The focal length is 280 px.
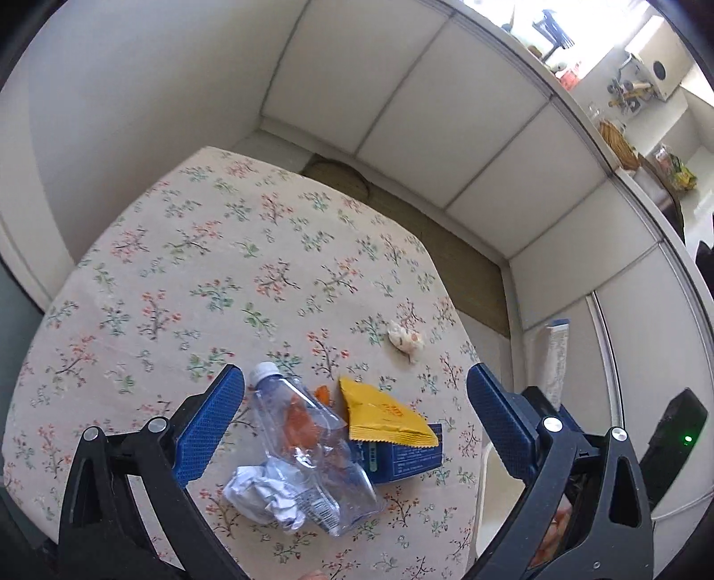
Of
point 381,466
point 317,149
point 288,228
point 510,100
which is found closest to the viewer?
point 381,466

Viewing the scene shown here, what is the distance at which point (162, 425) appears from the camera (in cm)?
6.0

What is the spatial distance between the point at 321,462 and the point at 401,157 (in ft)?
3.082

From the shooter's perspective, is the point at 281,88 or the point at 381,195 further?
the point at 381,195

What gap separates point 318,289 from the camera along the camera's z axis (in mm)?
350

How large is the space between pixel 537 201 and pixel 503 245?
26.4cm

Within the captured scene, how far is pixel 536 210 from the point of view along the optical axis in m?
0.887

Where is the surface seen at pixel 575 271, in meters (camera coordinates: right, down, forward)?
(0.761, -0.069, 0.735)

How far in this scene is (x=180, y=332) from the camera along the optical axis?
24.6 centimetres

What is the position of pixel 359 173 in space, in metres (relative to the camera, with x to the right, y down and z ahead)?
(0.008, -0.451, 0.985)

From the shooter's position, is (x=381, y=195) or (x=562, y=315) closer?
(x=562, y=315)

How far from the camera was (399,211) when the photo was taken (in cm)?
100.8

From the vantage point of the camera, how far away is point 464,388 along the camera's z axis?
38.9cm

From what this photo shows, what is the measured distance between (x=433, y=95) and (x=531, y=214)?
23.41 inches

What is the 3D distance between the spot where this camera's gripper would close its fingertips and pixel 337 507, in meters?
0.145

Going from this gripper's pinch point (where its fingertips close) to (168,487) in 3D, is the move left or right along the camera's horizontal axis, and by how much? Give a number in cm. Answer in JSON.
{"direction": "left", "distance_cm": 4.4}

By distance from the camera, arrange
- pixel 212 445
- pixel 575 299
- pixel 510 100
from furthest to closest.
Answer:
pixel 575 299 > pixel 510 100 > pixel 212 445

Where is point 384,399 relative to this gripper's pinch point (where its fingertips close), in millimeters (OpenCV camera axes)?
(29, 76, 137)

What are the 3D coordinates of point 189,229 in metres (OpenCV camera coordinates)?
(-0.215, -0.080, 0.302)

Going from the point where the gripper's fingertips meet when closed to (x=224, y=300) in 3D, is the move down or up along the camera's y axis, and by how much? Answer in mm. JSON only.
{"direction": "up", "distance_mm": 25}

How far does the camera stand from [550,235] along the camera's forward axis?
2.988 ft

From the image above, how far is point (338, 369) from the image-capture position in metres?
0.315

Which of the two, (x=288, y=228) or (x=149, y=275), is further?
(x=288, y=228)

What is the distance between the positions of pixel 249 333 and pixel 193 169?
0.284m

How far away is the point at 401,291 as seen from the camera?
1.390ft

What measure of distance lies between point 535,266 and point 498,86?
69.8 cm

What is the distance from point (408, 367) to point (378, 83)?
81.8 cm
